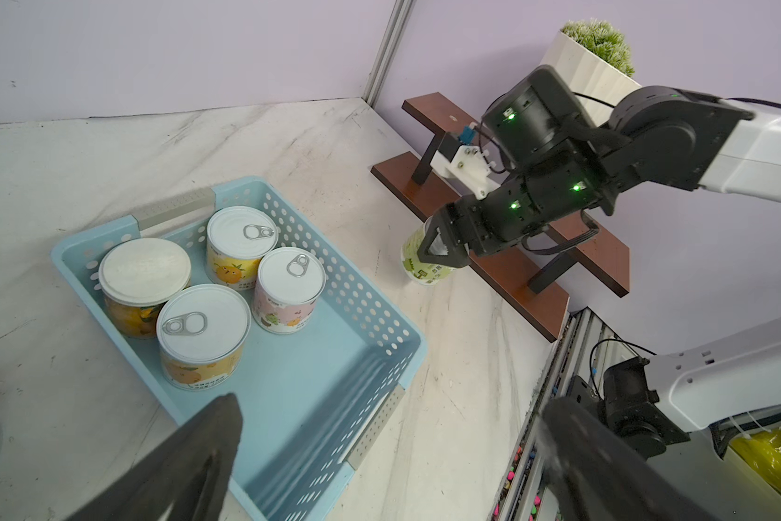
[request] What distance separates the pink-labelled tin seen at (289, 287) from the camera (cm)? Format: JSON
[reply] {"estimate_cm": 34.9}
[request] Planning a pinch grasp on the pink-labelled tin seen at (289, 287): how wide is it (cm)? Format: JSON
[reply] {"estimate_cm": 6.5}
